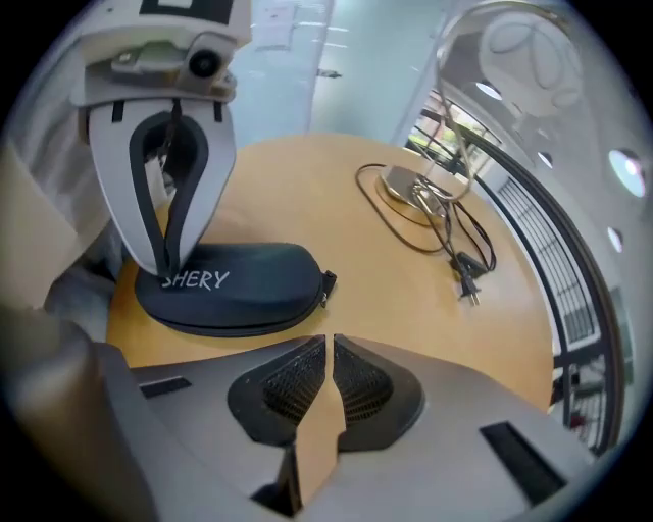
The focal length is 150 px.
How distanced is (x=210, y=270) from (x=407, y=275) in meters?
0.193

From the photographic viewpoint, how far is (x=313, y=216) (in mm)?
198

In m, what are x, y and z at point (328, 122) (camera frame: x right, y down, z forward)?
(-0.003, -1.435, 1.301)

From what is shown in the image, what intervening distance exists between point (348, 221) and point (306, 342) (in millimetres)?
157

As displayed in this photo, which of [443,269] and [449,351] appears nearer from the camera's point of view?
[449,351]

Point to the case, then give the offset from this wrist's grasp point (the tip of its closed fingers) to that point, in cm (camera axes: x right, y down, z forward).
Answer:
(234,285), offset (-4.9, -3.7, -2.4)

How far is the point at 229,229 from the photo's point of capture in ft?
0.545

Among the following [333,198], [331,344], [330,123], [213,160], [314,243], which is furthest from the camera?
[330,123]

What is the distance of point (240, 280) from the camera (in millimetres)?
85

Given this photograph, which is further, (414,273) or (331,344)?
(414,273)

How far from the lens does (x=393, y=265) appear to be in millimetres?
178

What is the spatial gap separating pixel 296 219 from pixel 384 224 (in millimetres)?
124

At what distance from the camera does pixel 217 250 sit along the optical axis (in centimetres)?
9.5

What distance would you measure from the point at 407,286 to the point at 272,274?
0.485 ft

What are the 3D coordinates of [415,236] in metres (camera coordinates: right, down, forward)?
(0.133, -0.036, 0.215)

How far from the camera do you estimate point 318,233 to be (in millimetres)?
184

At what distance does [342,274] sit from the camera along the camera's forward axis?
161 mm

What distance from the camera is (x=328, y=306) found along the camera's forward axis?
0.464 feet
